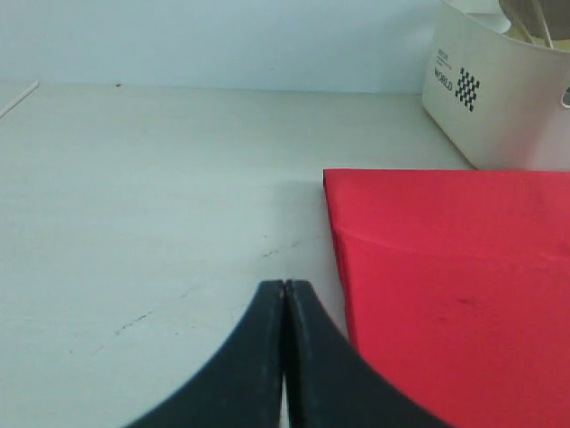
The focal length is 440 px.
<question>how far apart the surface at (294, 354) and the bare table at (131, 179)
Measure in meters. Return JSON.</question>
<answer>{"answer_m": 0.404}</answer>
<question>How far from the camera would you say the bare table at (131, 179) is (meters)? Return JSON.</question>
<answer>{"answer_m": 0.456}</answer>
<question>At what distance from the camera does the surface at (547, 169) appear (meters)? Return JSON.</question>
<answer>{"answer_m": 0.456}</answer>
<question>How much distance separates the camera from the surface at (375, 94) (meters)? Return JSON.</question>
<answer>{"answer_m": 0.647}</answer>
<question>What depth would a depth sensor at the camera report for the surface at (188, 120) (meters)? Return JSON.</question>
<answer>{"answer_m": 0.566}</answer>
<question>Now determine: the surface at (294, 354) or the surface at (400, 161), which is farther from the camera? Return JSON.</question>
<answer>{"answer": "surface at (400, 161)"}</answer>
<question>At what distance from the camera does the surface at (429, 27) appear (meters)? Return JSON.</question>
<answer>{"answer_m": 0.593}</answer>
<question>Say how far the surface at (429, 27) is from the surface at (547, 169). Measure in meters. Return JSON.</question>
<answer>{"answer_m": 0.258}</answer>
